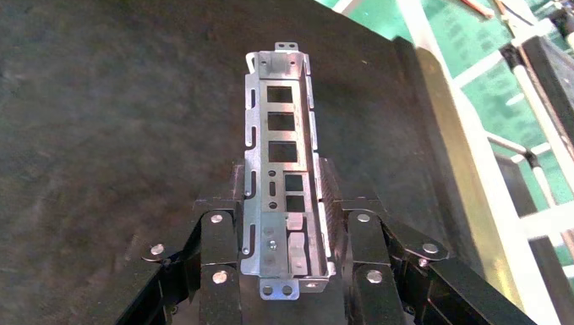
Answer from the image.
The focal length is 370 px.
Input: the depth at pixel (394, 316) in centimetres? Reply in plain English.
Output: 8.6 centimeters, roughly.
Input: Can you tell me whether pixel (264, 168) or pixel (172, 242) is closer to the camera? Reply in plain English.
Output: Pixel (172, 242) sits closer.
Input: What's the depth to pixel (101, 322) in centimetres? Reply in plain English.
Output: Roughly 7.7 centimeters from the viewpoint.
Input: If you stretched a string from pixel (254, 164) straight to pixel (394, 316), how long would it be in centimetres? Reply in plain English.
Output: It's about 9.2 centimeters.
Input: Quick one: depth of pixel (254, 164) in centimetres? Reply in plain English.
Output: The camera is 16.1 centimeters from pixel (254, 164).
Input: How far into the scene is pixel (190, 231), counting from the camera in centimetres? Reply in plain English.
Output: 11.1 centimeters from the camera.
